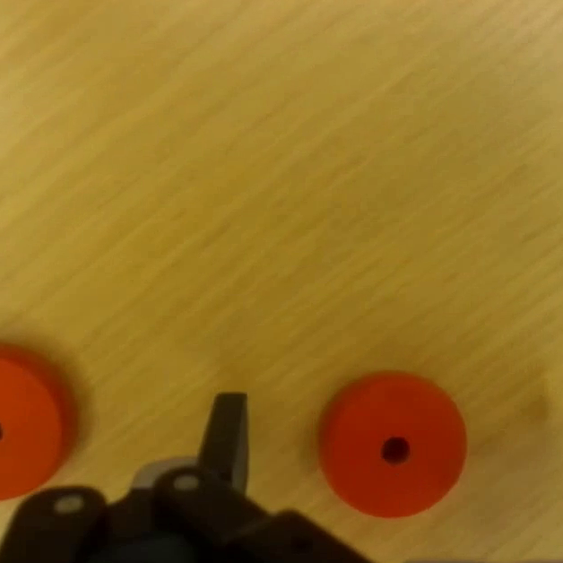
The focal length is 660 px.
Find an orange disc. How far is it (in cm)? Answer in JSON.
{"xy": [392, 442], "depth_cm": 16.6}
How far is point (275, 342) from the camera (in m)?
0.17
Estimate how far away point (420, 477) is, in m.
0.16
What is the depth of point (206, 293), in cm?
16.1
